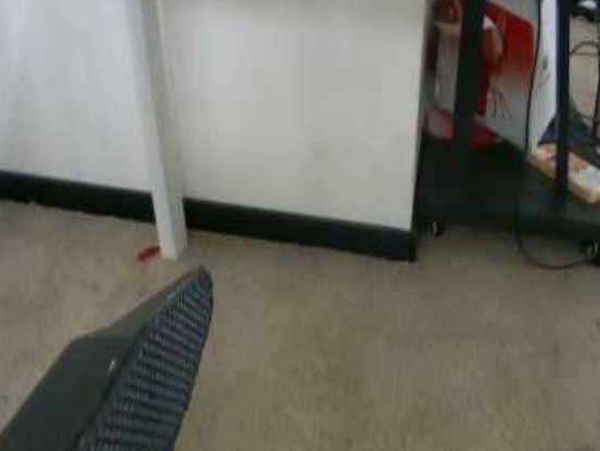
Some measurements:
the white wall panel located at (296, 41)–pixel (34, 274) distance = 53.6 cm
true distance pixel (518, 323) to pixel (503, 31) = 42.7 cm
Euclidean pixel (33, 254)–pixel (162, 400) = 102.1 cm
pixel (162, 400) camera range = 10.0 cm
